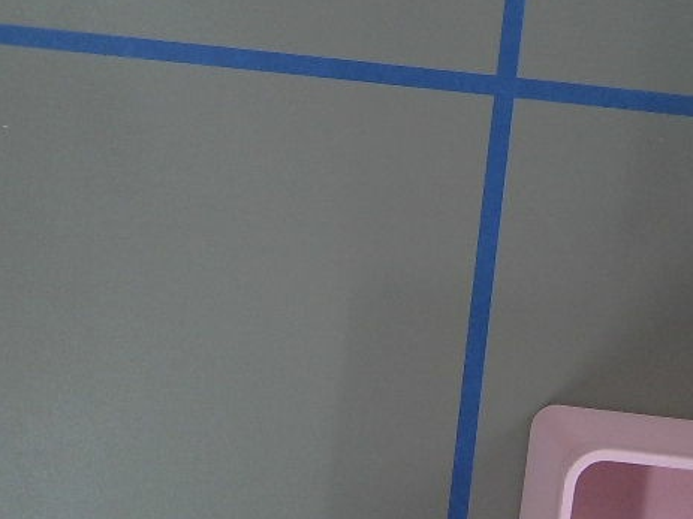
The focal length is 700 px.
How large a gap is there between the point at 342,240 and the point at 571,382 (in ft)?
0.448

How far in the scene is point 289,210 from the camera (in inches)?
13.90

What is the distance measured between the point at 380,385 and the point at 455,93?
0.152m

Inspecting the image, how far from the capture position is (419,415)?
355 millimetres

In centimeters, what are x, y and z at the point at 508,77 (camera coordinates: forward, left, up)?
(34.2, -8.1, 9.1)

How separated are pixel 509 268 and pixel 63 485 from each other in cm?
25.5

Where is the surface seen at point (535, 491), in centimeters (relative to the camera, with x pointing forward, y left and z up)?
(31.4, -8.6, -10.6)

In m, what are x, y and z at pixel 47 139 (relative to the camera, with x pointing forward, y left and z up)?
(0.359, 0.151, 0.061)

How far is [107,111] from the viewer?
356 millimetres

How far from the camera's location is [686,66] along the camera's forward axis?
0.336 m

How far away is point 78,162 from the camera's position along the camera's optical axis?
1.177 feet

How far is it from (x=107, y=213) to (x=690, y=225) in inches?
11.57

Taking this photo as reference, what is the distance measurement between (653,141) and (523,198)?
0.231 ft

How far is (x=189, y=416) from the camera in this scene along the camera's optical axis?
1.190 ft

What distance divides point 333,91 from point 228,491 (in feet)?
0.692

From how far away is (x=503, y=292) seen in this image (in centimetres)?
34.9

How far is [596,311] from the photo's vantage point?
34.6 cm

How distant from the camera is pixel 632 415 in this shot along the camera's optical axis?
34.1 centimetres
